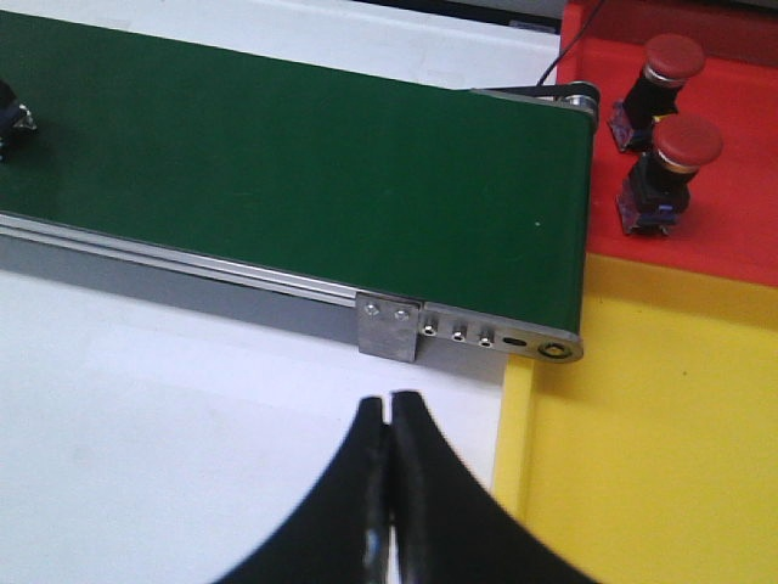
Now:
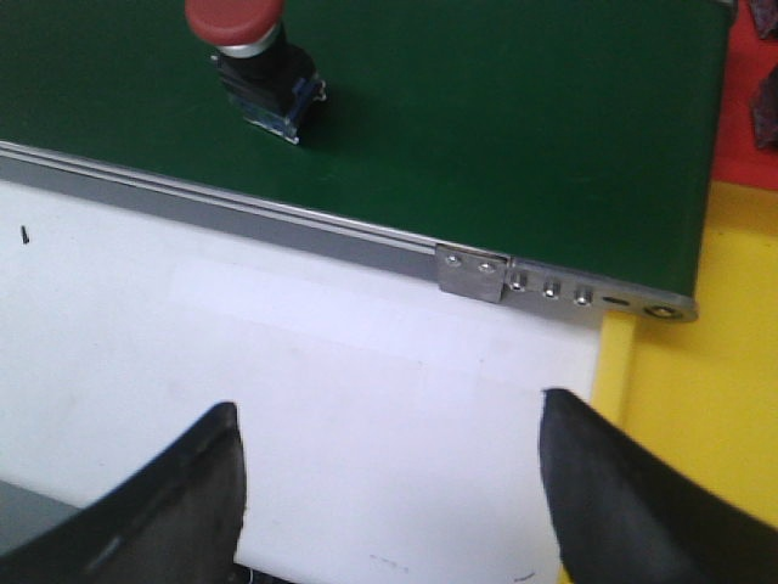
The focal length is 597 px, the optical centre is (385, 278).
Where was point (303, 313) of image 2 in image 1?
[224, 375]
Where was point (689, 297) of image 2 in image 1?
[575, 334]
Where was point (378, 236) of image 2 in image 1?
[301, 289]
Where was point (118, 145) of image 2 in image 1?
[53, 205]
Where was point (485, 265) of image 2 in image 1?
[401, 312]
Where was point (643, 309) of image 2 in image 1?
[538, 349]
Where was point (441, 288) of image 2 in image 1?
[360, 350]
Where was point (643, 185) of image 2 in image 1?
[530, 244]
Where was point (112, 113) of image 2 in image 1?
[50, 178]
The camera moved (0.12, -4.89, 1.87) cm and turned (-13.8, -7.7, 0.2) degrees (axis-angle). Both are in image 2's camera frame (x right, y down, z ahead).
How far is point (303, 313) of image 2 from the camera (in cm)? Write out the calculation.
Match in image 1: (224, 375)
Lens distortion: small
With the camera's turn undone = (224, 375) rotated by (13.8, 7.7, -0.2) degrees = (309, 230)
Parallax in y = 230 − 313 = -83 px
Pixels from centre = 230 − 278 = -48 px
Depth = (focal length × move down − pixels from centre × move ahead) ÷ parallax = (597 × (-4.89) − (-48) × 1.87) ÷ (-83) = (-2919.33 − (-89.76)) ÷ (-83) = -2829.57 ÷ (-83) = 34.1 cm
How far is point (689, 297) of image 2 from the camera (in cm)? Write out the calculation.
Match in image 1: (575, 334)
Lens distortion: small
With the camera's turn undone = (575, 334) rotated by (13.8, 7.7, -0.2) degrees = (670, 187)
Parallax in y = 187 − 297 = -110 px
Pixels from centre = 187 − 278 = -91 px
Depth = (focal length × move down − pixels from centre × move ahead) ÷ parallax = (597 × (-4.89) − (-91) × 1.87) ÷ (-110) = (-2919.33 − (-170.17)) ÷ (-110) = -2749.16 ÷ (-110) = 25.0 cm
